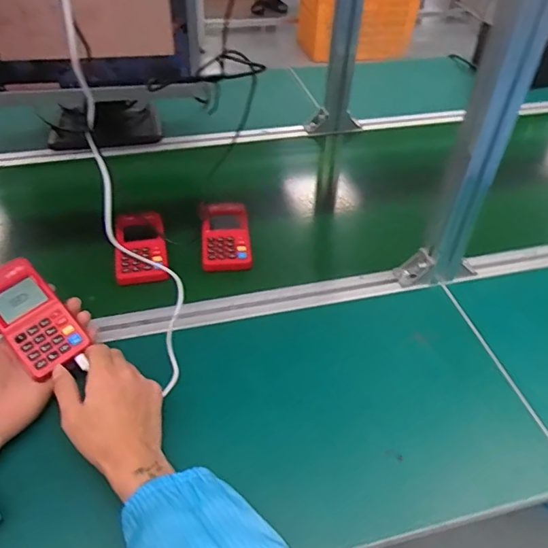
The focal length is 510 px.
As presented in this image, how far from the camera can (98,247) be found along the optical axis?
2.483ft

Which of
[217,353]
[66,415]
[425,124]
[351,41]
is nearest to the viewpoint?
[66,415]

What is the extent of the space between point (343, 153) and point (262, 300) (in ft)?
1.659

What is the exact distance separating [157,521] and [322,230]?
831 mm

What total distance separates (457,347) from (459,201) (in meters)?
0.185

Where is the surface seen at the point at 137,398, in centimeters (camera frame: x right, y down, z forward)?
(-13.6, 12.3, 50.7)

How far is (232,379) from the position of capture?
0.616 metres

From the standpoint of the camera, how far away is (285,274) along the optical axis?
93.3 centimetres

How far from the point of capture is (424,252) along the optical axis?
718 millimetres

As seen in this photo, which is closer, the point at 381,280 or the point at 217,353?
the point at 217,353

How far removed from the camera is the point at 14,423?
1.648 feet

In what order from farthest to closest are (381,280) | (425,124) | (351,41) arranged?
(425,124), (351,41), (381,280)

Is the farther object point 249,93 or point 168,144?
point 249,93

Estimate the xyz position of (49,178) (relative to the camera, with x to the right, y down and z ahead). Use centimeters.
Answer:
(-37.3, -15.9, 85.2)

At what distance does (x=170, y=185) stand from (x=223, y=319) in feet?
1.263

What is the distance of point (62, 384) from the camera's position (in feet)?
1.663

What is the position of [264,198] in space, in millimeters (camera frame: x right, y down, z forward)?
(-18, -151, 1030)

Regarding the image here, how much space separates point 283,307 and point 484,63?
0.366 meters

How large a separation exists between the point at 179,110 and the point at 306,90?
1.206ft

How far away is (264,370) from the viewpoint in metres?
0.632

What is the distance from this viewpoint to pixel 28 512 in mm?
471

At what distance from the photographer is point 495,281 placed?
2.409 ft

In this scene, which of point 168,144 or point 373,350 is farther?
point 168,144
